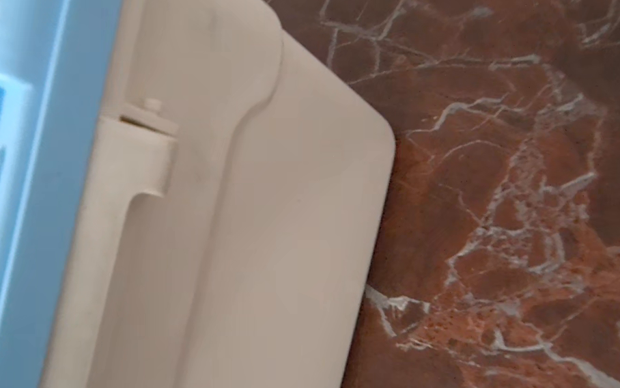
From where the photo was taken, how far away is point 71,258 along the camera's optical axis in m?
0.084

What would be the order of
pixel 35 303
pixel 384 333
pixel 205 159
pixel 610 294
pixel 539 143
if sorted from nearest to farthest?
pixel 35 303 → pixel 205 159 → pixel 610 294 → pixel 539 143 → pixel 384 333

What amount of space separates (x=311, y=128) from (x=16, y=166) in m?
0.110

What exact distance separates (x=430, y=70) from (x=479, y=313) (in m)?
0.107

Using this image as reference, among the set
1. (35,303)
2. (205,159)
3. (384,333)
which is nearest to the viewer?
(35,303)

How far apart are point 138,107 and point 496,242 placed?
160mm

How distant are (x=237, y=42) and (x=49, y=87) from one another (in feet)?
0.210

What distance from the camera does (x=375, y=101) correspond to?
254mm

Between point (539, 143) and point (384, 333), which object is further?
point (384, 333)

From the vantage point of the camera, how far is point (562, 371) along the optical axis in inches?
7.46

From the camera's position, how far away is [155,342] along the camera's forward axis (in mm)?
121

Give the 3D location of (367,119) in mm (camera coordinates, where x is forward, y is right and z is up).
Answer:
(210, 22, 30)

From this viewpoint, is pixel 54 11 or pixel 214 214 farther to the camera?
pixel 214 214

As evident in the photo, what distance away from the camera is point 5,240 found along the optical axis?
0.076m

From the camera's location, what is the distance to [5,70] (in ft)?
0.252

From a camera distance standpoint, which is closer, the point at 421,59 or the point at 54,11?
the point at 54,11

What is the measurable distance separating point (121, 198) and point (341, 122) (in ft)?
0.370

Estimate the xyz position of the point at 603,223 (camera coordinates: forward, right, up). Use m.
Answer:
(0.191, 0.101, -0.010)

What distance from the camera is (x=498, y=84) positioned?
0.221 m

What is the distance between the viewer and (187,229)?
125mm

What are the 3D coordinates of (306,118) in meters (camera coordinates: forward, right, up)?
(0.168, -0.003, 0.025)

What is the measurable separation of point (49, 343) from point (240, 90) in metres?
0.084

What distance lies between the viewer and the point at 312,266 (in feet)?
0.616
